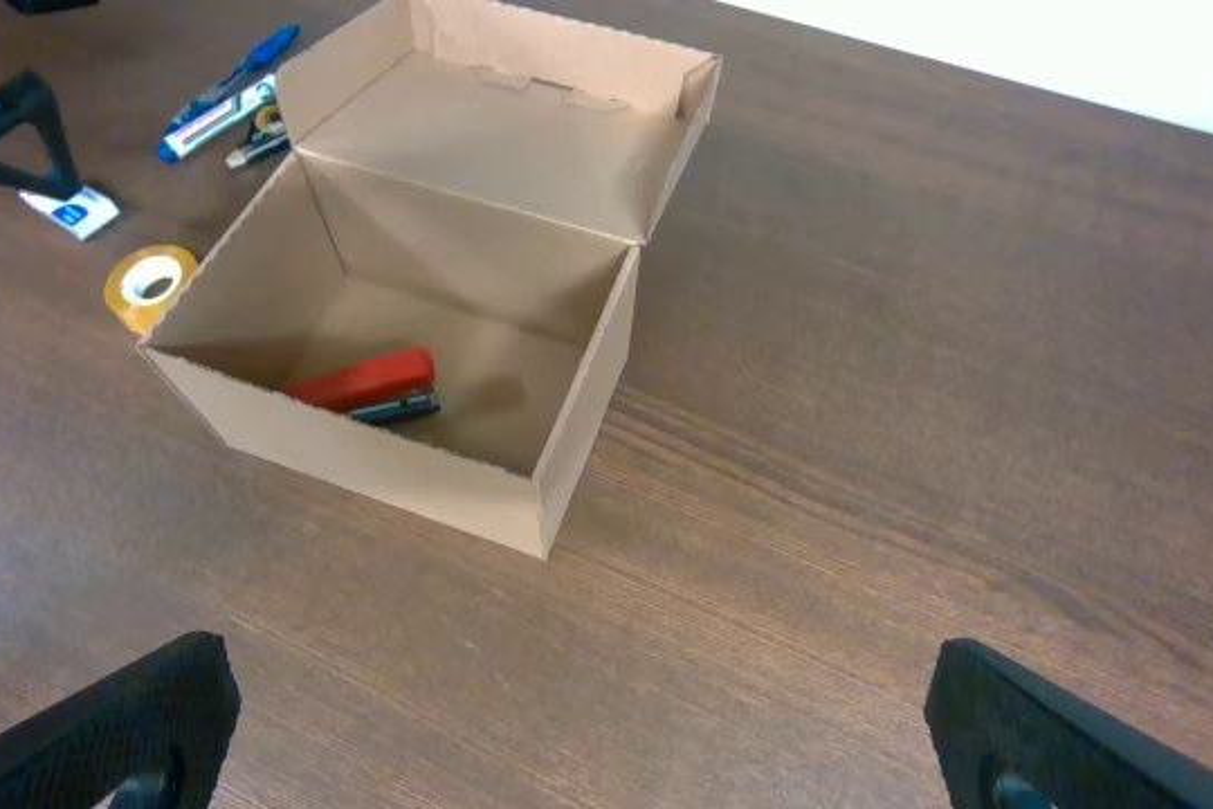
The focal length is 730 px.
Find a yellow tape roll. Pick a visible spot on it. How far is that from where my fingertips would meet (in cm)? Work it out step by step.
Where the fingertips would meet: pixel (582, 669), depth ≈ 9.5 cm
Yellow tape roll: pixel (153, 270), depth ≈ 44.5 cm
Forward = object depth − fingertip depth = 44.5 − 9.5 = 35.0 cm
Right of the fingertips ≈ -26.4 cm
Down from the fingertips ≈ -11.5 cm
Distance = √(forward² + right² + down²) = √(35.0² + (-26.4)² + (-11.5)²) = 45.3 cm
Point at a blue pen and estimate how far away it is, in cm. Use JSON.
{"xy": [284, 34], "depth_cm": 57.0}
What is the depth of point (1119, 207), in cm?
50.4
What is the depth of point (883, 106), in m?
0.552
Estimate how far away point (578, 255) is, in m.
0.373
